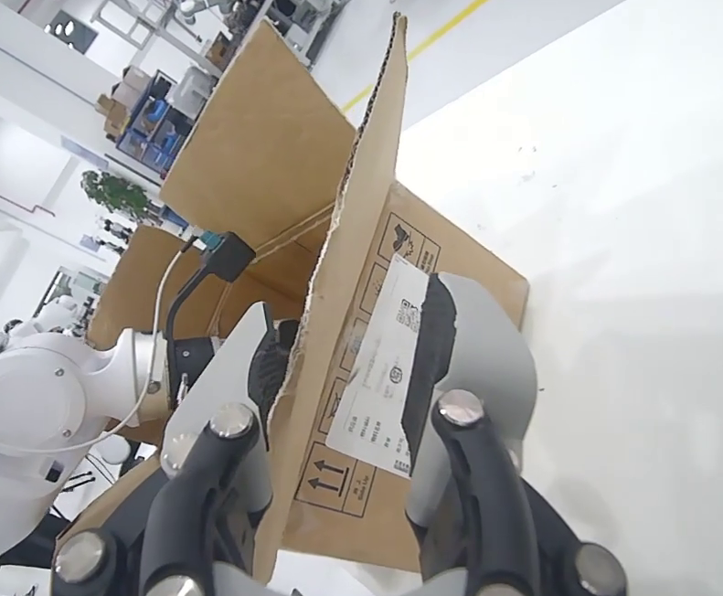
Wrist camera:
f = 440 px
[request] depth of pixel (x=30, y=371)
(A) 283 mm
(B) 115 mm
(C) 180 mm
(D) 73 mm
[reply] A
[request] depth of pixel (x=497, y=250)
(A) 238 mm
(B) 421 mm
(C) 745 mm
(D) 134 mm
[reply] B
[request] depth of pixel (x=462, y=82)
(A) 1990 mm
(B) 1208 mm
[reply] A
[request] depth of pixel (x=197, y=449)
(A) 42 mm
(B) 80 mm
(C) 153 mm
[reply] B
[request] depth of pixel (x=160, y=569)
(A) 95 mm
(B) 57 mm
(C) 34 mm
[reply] B
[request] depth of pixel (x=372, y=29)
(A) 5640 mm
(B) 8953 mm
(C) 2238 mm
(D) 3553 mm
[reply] D
